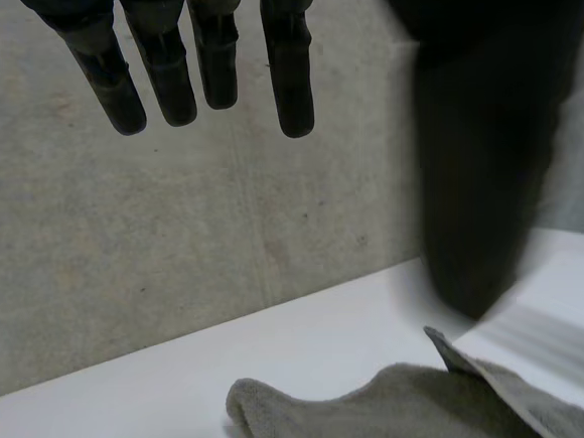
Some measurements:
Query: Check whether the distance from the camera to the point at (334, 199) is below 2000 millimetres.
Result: Yes
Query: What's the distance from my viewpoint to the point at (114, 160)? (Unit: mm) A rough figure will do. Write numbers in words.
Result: Six hundred seven millimetres
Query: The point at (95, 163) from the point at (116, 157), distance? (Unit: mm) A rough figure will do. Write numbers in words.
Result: Thirty-two millimetres
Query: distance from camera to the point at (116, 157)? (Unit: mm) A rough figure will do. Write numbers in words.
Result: Six hundred eight millimetres
